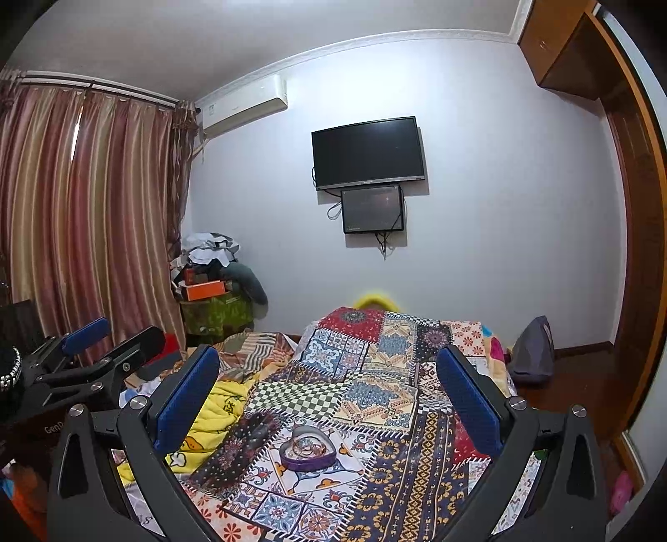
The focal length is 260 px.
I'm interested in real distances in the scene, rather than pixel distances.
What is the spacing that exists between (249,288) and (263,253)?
1.003 feet

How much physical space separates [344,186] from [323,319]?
0.98 meters

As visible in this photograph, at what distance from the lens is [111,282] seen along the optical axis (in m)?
1.40

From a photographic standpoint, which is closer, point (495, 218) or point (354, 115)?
point (495, 218)

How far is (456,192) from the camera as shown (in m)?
1.44

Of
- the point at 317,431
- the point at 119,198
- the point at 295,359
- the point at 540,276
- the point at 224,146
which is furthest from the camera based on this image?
the point at 224,146

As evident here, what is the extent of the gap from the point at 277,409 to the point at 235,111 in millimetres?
2201

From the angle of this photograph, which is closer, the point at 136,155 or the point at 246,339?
the point at 246,339

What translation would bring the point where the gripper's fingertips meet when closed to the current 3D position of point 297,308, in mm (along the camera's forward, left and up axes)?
(1861, 211, -216)

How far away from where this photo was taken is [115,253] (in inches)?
57.44

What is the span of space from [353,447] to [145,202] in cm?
221.2

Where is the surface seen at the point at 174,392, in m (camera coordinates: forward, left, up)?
(0.082, 0.059, -0.046)

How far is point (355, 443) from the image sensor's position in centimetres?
43.3

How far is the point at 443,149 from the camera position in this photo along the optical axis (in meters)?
1.41

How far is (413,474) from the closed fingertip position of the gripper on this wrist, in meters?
0.40

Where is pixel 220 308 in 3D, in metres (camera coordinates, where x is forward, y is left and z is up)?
(1.740, 0.749, -0.236)

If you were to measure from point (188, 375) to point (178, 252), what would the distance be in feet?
7.93

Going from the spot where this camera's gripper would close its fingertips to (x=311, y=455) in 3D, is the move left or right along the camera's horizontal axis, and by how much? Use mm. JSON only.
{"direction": "left", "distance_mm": 25}

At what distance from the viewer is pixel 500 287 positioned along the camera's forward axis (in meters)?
1.43

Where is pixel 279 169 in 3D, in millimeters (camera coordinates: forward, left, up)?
(1853, 347, 818)

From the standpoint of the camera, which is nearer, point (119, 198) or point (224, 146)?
point (119, 198)

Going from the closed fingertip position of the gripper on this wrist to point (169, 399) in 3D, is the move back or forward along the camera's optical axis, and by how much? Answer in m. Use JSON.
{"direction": "back", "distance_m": 0.052}

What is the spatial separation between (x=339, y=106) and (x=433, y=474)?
2050mm

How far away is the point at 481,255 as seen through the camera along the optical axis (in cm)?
144.4

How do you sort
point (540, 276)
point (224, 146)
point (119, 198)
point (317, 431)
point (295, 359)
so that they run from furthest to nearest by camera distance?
point (224, 146) > point (119, 198) > point (540, 276) > point (295, 359) > point (317, 431)

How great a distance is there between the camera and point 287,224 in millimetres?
1905

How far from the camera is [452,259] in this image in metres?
1.52
